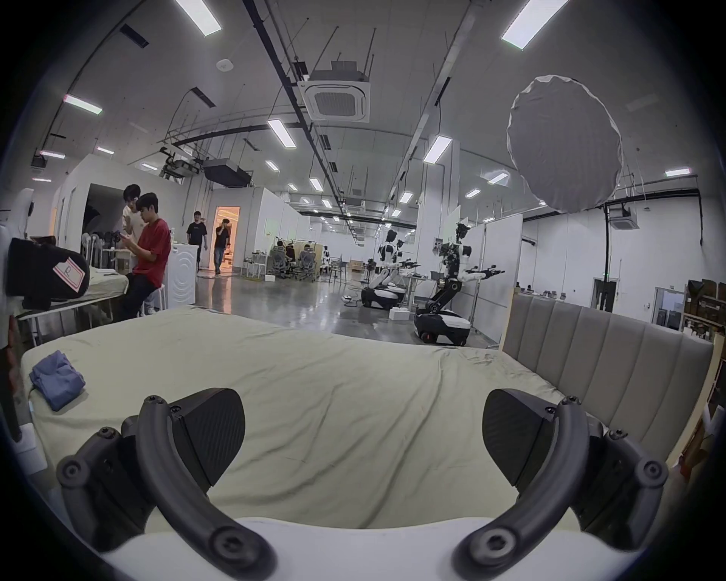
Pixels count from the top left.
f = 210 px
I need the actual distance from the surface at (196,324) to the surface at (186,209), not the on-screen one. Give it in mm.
~7773 mm
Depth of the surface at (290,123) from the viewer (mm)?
3508 mm from the camera.
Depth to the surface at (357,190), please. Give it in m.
Depth: 7.895 m.
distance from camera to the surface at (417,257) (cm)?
Somewhere near 616.3 cm.
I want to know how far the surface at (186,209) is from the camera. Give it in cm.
About 553.6 cm.
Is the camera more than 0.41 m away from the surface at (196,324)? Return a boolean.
True
